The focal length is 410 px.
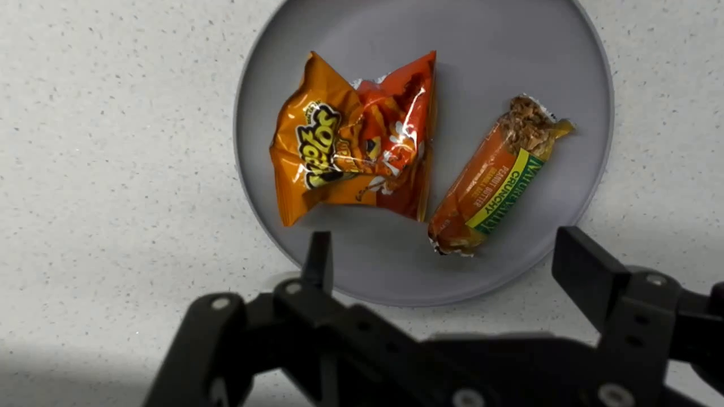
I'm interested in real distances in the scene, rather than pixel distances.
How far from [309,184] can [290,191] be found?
0.045 ft

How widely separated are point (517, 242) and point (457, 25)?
0.556 ft

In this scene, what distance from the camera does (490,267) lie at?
33.7cm

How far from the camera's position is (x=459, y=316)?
0.357m

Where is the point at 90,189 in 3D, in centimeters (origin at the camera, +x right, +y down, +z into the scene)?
(-20.6, -1.1, 31.1)

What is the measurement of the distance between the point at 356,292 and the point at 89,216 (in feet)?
0.706

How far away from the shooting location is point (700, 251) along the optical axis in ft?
1.117

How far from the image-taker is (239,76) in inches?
11.20

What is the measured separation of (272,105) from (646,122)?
269 mm

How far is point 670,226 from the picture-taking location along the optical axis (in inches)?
13.06

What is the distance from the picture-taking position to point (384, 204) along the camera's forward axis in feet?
0.921

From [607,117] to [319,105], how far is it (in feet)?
0.681

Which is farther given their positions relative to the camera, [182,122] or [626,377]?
[182,122]

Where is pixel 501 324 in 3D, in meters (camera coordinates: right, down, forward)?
(0.119, 0.105, 0.361)

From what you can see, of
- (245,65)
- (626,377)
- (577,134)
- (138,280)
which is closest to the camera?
(626,377)

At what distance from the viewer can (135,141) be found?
0.298 metres

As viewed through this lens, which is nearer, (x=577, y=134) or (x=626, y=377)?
(x=626, y=377)

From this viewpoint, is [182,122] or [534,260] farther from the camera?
[534,260]

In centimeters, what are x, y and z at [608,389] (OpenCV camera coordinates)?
(4.2, 3.2, 7.1)

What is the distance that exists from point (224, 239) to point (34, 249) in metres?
0.150

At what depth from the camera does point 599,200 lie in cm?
32.3

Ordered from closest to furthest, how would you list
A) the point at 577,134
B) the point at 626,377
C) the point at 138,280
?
1. the point at 626,377
2. the point at 577,134
3. the point at 138,280

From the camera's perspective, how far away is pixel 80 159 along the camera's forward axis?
30.3 cm
